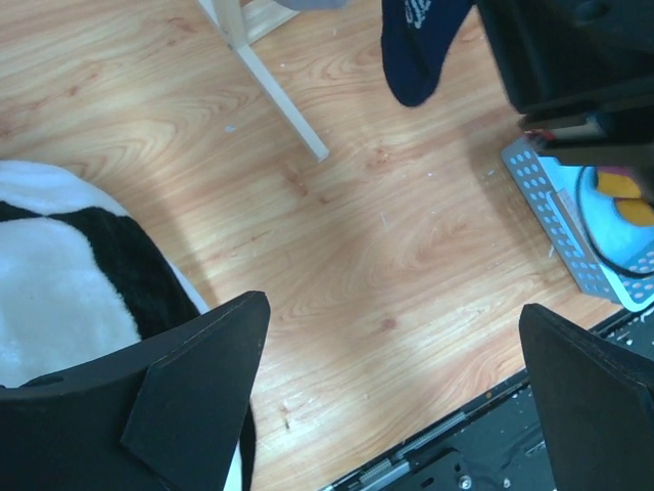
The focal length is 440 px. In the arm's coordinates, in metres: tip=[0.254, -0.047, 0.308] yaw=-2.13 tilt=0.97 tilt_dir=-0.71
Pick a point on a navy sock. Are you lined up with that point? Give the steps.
Navy sock: pixel (422, 23)
Where the gripper would land if lowered vertically: (328, 290)
Offset right in the picture: about 0.021 m
Offset up in the picture: about 0.127 m
Picture right, in the arm's axes = (cos(yaw), sin(yaw)) = (cos(-2.13), sin(-2.13)) = (-0.531, -0.848)
Picture up, in the arm's axes = (-sin(yaw), cos(yaw)) = (0.848, -0.531)
Move = offset right * picture right + offset up * picture up = 0.021 * (-0.531, -0.848) + 0.127 * (0.848, -0.531) = (0.097, -0.085) m
Target = tip + move = (0.254, -0.047) + (0.097, -0.085) = (0.351, -0.132) m
Length of the move = sqrt(0.097^2 + (-0.085)^2) = 0.129 m
Lined up (within 0.02 m)? 0.129 >= 0.02, so no
